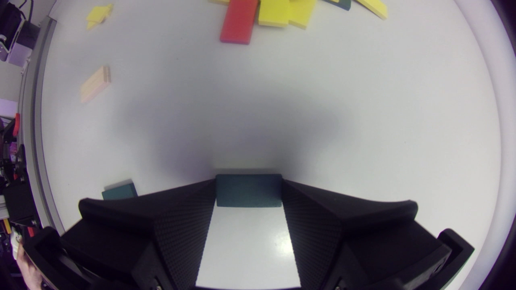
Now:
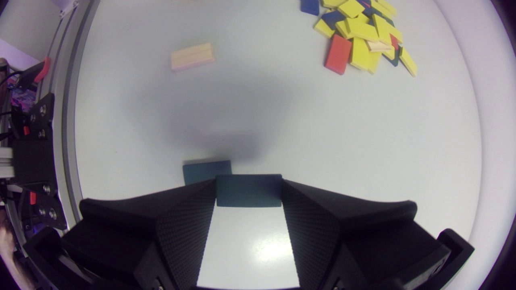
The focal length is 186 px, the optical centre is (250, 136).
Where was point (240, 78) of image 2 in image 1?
[130, 92]
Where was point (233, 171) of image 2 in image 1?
[138, 194]
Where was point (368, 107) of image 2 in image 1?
[304, 77]
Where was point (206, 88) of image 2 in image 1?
[106, 113]
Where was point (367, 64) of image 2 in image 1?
[287, 17]
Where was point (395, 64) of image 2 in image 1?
[346, 7]
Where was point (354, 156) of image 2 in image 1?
[287, 157]
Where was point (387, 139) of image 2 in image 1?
[349, 119]
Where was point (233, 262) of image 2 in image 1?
hidden
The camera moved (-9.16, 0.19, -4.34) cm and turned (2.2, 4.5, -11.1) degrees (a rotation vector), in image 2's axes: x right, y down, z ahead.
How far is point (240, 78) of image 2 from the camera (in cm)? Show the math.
Match in image 1: (130, 92)
Lens distortion: too large to triangulate
Depth ≈ 16.3 cm
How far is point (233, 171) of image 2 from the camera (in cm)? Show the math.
Match in image 1: (138, 194)
Lens distortion: too large to triangulate
Depth ≈ 15.6 cm
